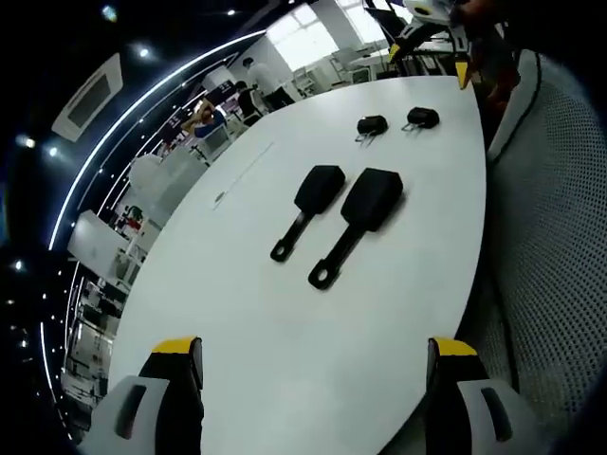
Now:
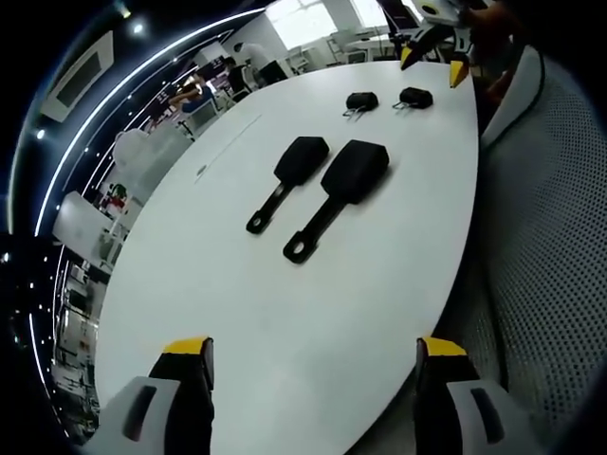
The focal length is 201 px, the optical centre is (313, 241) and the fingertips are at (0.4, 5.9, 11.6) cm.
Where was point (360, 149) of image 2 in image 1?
[375, 177]
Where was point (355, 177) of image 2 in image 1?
[372, 205]
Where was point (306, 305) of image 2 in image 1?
[331, 329]
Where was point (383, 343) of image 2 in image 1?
[403, 360]
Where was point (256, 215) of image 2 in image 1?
[279, 244]
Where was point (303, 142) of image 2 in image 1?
[320, 171]
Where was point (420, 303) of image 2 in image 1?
[437, 321]
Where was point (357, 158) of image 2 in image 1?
[373, 187]
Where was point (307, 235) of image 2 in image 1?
[330, 263]
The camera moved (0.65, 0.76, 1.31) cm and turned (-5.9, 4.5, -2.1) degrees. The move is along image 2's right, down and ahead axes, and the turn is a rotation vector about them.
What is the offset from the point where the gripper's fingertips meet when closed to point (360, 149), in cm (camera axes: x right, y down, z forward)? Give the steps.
Match in image 1: (375, 177)
Lens distortion: small
Corrected for the turn = (375, 177) rotated by (5.9, -4.5, 2.1) degrees = (363, 157)
Disparity in y = 157 - 149 = 8 px, too small to triangulate
Estimated depth ≈ 20.2 cm
Right of the camera ≈ 5.3 cm
Down from the camera ≈ -10.3 cm
Offset = (right, down, depth) - fingertips = (5.3, -10.3, 20.2) - (0.4, 5.9, 11.6) = (4.9, -16.2, 8.6) cm
Between the fingers? no
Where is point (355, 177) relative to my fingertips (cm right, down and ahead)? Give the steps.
Match in image 1: (372, 205)
Lens distortion: too large to triangulate
Estimated depth ≈ 19.0 cm
Right of the camera ≈ 4.2 cm
Down from the camera ≈ -6.4 cm
Offset = (right, down, depth) - fingertips = (4.2, -6.4, 19.0) - (0.4, 5.9, 11.6) = (3.8, -12.3, 7.4) cm
Between the fingers? no
